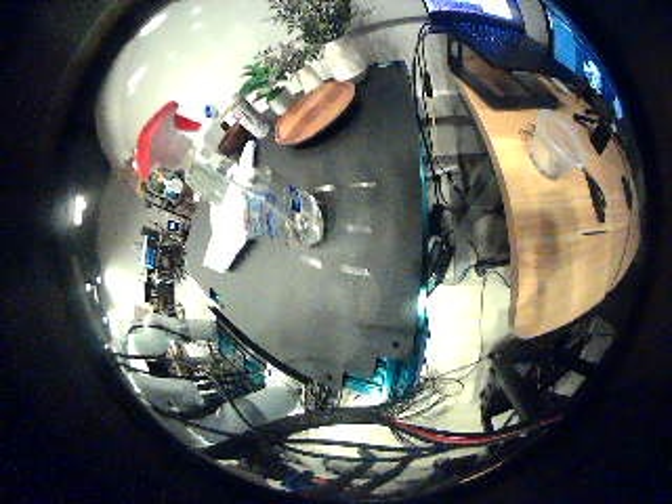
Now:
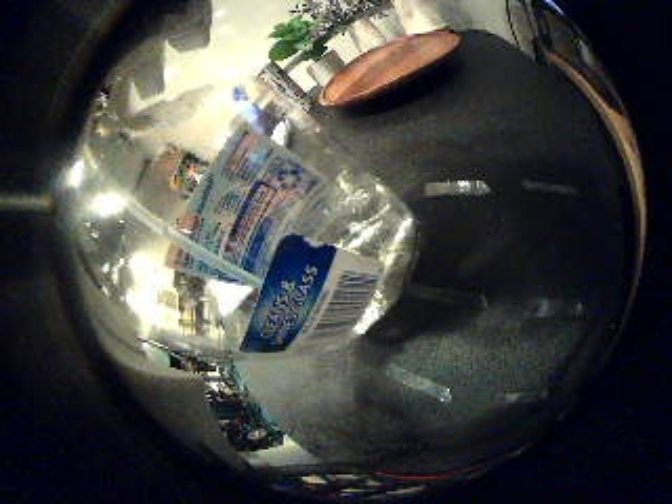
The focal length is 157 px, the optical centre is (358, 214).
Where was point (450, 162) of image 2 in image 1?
[327, 177]
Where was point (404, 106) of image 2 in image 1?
[318, 144]
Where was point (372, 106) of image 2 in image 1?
[305, 141]
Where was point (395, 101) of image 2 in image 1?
[316, 140]
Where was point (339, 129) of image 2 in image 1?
[287, 155]
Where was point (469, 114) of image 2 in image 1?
[343, 151]
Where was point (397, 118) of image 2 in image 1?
[314, 153]
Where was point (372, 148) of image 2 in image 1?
[301, 170]
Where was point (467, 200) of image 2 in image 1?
[329, 192]
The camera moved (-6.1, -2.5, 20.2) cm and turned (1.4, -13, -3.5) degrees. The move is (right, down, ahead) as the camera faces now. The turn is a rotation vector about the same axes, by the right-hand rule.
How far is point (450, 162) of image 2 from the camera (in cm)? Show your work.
Match in image 1: (327, 177)
Lens distortion: too large to triangulate
Depth ≈ 11.4 cm
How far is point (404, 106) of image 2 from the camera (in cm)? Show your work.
Match in image 1: (318, 144)
Lens distortion: too large to triangulate
Depth ≈ 17.2 cm
